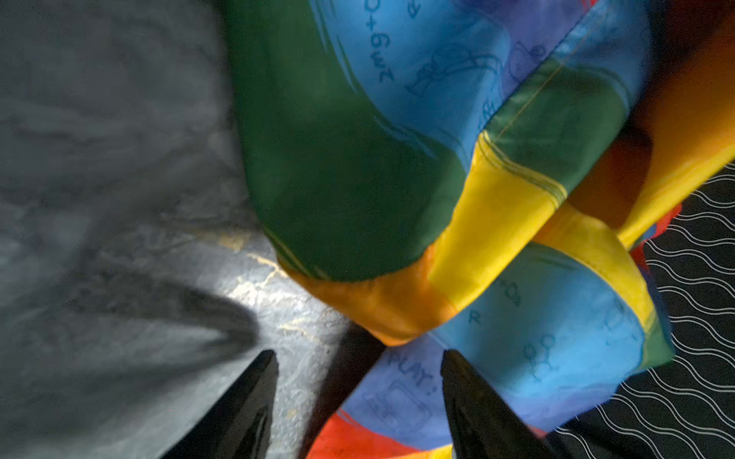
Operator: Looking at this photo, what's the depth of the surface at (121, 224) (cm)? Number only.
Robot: 6.5
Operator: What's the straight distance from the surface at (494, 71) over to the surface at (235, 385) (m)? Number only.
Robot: 0.120
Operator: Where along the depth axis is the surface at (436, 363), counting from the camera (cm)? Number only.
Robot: 11.1
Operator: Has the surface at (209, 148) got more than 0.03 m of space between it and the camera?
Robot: Yes.
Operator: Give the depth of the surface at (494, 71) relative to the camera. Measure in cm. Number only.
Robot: 8.3
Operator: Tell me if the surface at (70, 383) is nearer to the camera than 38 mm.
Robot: No.
